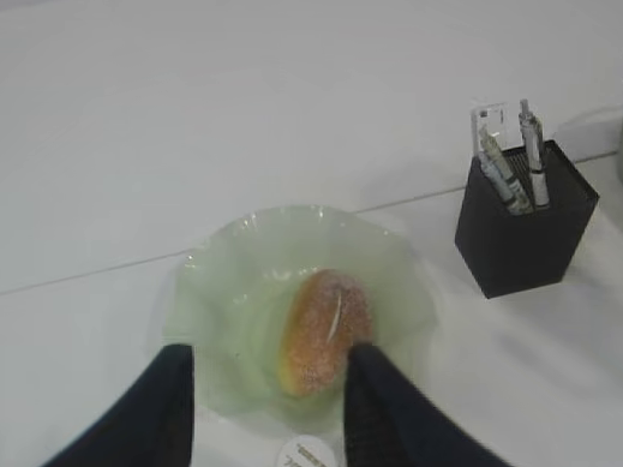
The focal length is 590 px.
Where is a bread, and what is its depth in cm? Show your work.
Location: (327, 321)
Endpoints: (307, 393), (346, 275)
Apparent size = sqrt((346 - 307)^2 + (393 - 275)^2) = 124 px
Physical size ≈ 10.2 cm
Depth = focal length * physical size / apparent size = 590 * 10.2 / 124 = 48.5 cm
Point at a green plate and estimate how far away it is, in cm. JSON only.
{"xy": [237, 282], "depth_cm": 54.7}
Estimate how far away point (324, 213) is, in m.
0.554
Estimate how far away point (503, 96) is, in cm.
71.2
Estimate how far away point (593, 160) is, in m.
0.627
